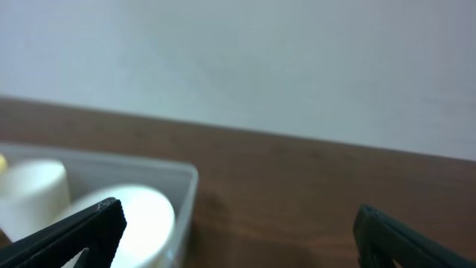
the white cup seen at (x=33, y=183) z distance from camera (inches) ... 10.8
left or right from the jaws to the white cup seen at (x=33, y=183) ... left
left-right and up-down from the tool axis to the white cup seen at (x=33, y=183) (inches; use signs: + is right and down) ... (-9.2, 3.7)
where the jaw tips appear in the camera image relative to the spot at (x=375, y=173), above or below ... below
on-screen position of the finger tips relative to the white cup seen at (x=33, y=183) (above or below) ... below
